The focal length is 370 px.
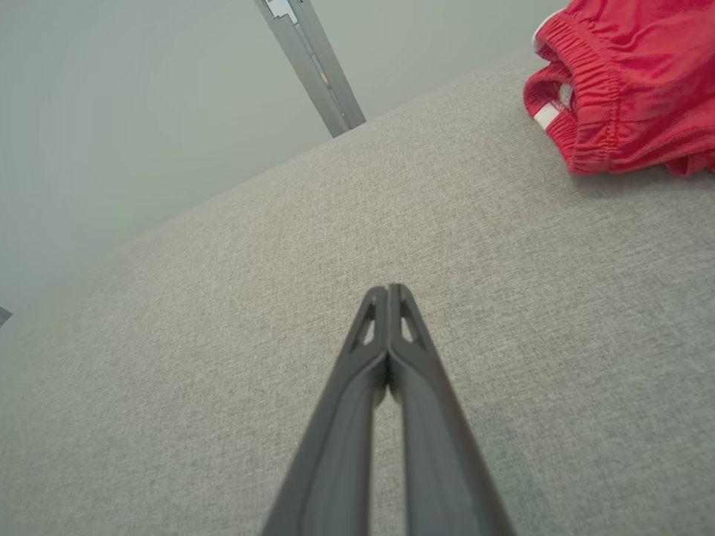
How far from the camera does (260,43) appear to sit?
24.23 inches

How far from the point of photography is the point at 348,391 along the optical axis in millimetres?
71

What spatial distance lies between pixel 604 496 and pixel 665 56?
181mm

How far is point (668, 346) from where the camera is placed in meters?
0.130

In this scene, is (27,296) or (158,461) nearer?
(158,461)

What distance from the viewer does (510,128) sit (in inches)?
10.05

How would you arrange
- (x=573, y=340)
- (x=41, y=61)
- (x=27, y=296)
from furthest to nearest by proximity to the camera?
(x=27, y=296) > (x=41, y=61) > (x=573, y=340)

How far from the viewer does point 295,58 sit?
0.634 metres

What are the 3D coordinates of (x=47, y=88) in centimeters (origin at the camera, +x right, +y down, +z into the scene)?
(-53.2, -30.8, 63.3)

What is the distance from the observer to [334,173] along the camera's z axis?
332mm

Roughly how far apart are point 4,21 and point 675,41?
85.2 centimetres

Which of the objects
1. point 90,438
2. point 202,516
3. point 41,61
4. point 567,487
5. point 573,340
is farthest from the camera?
point 41,61

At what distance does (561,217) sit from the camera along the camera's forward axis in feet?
0.606

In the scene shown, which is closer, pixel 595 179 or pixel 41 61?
pixel 595 179

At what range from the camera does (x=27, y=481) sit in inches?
9.74

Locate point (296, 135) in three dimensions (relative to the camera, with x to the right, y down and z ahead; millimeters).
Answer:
(-115, -258, 720)

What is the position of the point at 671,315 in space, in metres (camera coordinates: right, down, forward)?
(0.124, 0.019, 0.136)

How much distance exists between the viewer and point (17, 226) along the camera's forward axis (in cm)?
81.0

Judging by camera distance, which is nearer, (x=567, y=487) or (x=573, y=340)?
(x=567, y=487)

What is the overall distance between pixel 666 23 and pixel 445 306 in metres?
0.170

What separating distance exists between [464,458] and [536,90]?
26.1 centimetres

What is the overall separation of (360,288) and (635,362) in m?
0.135
